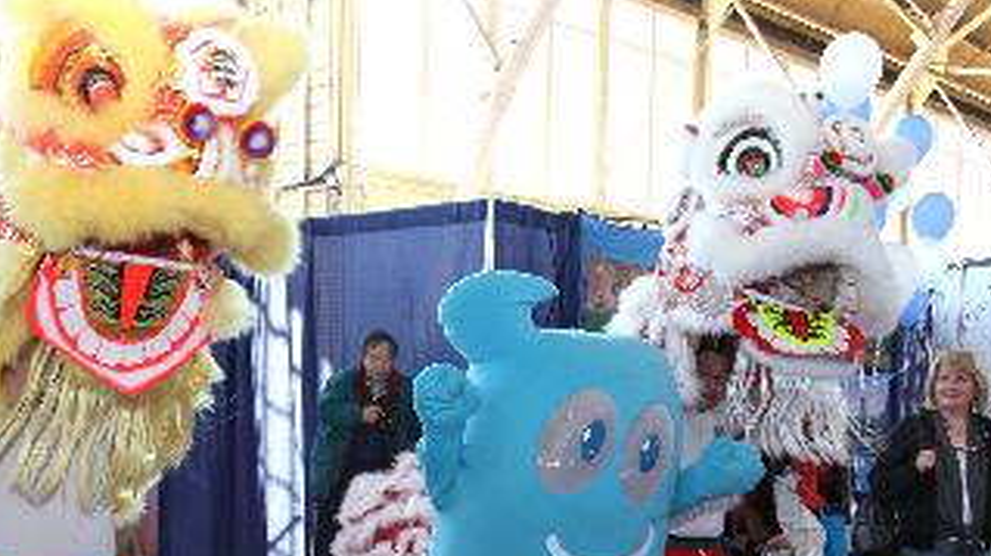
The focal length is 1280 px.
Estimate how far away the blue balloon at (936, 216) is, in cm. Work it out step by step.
Edge pixels: (935, 191), (935, 241)
Real size ~ 32.9 cm
Apparent size = 241 - 191 = 50 px
Depth = focal length * real size / apparent size = 1280 * 32.9 / 50 = 842.2 cm
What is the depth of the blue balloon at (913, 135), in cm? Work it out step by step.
Edge pixels: (903, 116), (930, 150)
Real size ~ 28.5 cm
Apparent size = sqrt((930 - 903)**2 + (150 - 116)**2) = 43 px
Depth = focal length * real size / apparent size = 1280 * 28.5 / 43 = 848.4 cm
